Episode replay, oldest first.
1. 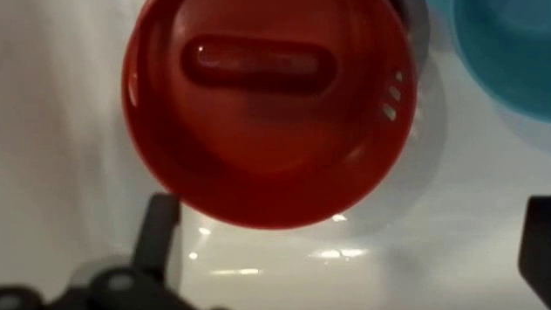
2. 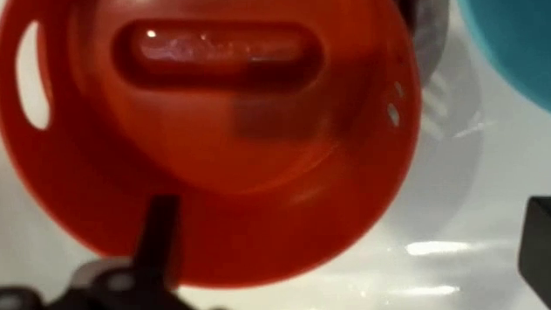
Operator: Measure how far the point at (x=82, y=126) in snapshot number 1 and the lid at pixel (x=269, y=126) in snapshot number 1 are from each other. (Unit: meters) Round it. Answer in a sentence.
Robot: The point at (x=82, y=126) in snapshot number 1 and the lid at pixel (x=269, y=126) in snapshot number 1 sit about 0.10 m from each other.
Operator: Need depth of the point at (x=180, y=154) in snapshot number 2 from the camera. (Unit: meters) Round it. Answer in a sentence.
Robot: Looking through the camera, the point at (x=180, y=154) in snapshot number 2 is about 0.24 m away.
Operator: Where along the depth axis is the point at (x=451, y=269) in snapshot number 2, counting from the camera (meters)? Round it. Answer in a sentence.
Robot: The estimated depth of the point at (x=451, y=269) in snapshot number 2 from the camera is 0.26 m.
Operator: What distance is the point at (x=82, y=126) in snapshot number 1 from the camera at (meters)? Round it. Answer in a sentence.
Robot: The camera depth at the point at (x=82, y=126) in snapshot number 1 is 0.32 m.
